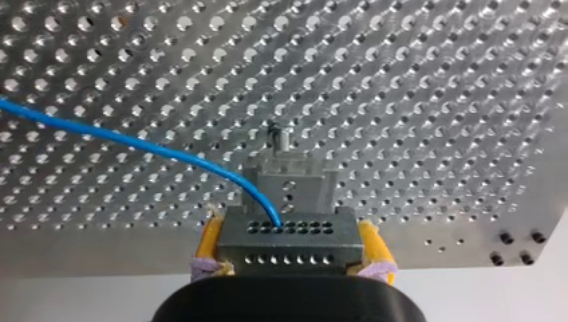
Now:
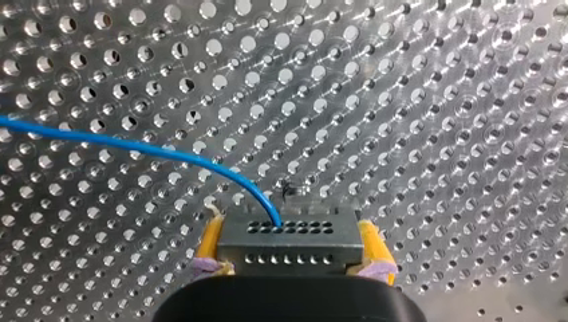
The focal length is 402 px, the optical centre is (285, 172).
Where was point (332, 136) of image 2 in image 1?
[320, 84]
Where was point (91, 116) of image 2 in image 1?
[89, 45]
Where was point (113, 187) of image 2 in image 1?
[108, 113]
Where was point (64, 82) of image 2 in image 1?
[62, 9]
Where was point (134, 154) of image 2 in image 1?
[130, 85]
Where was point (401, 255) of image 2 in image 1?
[366, 191]
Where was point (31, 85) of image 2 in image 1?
[28, 9]
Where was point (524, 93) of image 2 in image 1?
[497, 60]
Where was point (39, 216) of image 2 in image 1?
[36, 135]
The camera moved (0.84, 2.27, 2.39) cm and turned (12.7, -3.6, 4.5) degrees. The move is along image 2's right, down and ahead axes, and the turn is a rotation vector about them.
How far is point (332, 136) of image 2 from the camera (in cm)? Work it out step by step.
Same point in image 1: (320, 84)
Lens distortion: small
Without the rotation = (320, 84) rotated by (-12.7, 3.6, -4.5) degrees = (341, 171)
Disparity in y = 171 - 136 = 35 px
Pixels from centre = 171 - 172 = -1 px
Depth = (focal length * move down - pixels from centre * move ahead) / disparity = (402 * 2.27 - (-1) * 2.39) / 35 = (912.54 - (-2.39)) / 35 = 914.93 / 35 = 26.1 cm
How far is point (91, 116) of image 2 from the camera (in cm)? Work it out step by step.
Same point in image 1: (89, 45)
Lens distortion: small
Without the rotation = (89, 45) rotated by (-12.7, 3.6, -4.5) degrees = (121, 154)
Disparity in y = 154 - 116 = 38 px
Pixels from centre = 154 - 172 = -18 px
Depth = (focal length * move down - pixels from centre * move ahead) / disparity = (402 * 2.27 - (-18) * 2.39) / 38 = (912.54 - (-43.02)) / 38 = 955.56 / 38 = 25.1 cm
